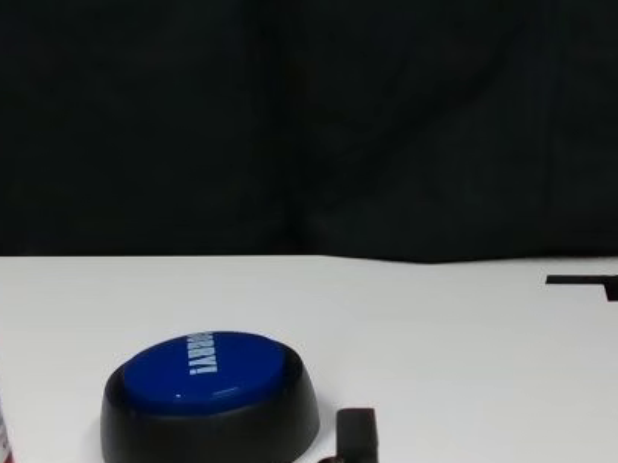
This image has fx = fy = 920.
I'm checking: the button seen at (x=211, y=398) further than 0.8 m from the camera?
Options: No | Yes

No

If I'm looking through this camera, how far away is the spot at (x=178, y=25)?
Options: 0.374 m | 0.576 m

0.576 m

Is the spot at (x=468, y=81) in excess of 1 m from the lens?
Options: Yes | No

No

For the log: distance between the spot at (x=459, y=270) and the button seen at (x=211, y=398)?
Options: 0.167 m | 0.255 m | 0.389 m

0.255 m

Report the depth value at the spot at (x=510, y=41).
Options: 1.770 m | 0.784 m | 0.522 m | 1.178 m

0.522 m

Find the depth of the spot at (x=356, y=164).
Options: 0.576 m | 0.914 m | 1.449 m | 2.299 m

0.576 m

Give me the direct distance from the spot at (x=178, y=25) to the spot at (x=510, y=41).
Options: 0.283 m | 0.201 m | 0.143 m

0.201 m

